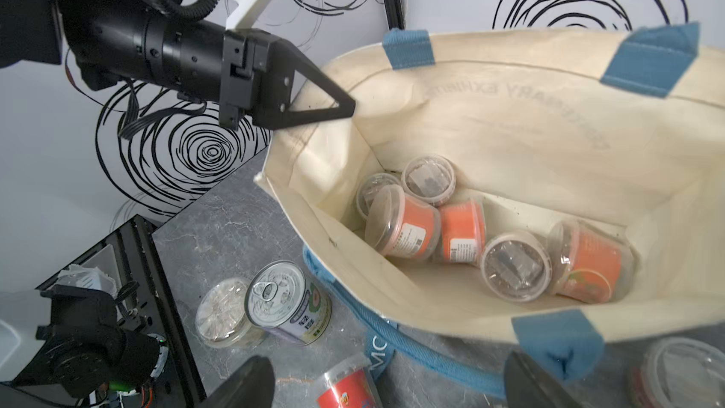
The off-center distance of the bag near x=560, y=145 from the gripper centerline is 0.16 m to the right.
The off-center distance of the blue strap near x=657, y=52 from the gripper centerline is 0.16 m to the right.
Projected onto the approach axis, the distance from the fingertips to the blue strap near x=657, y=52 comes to 0.14 m.
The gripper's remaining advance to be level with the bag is 0.21 m.
